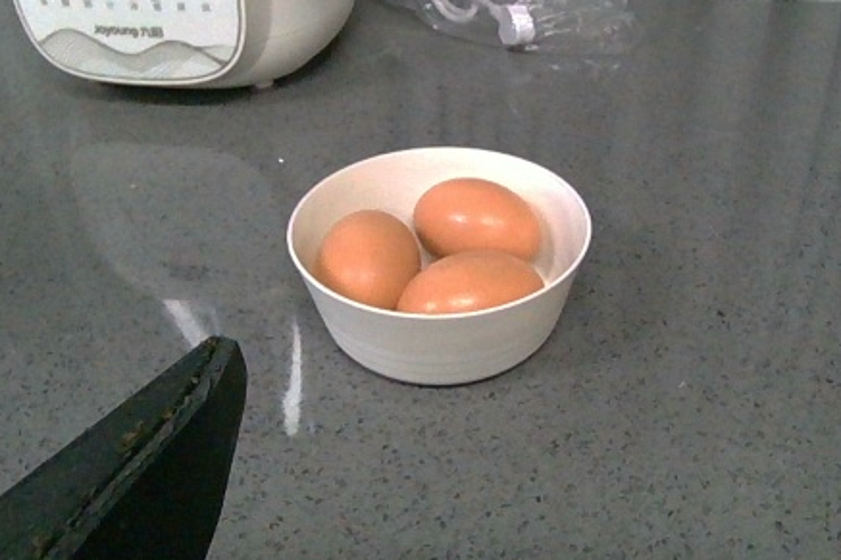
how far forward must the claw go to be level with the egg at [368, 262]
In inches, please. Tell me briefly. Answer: 6.4 in in the pointing direction.
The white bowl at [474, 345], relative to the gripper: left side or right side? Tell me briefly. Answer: I'm going with left.
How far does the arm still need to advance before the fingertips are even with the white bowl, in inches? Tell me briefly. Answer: Approx. 5.1 in.
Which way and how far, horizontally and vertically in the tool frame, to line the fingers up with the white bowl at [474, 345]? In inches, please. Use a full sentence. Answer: It's 0.4 in left and 4.5 in down in the gripper's frame.
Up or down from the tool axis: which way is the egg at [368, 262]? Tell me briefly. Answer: Move the gripper down.
